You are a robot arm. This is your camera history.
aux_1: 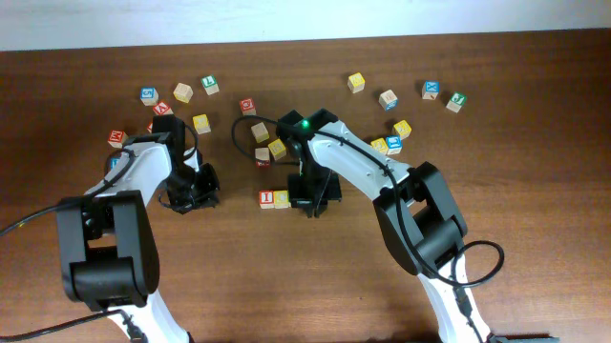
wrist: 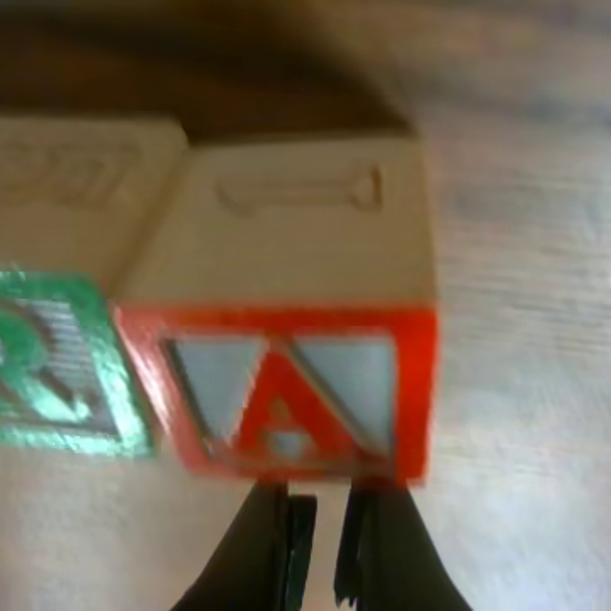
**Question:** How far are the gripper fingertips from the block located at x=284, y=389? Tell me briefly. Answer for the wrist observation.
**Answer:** Roughly 0.047m.

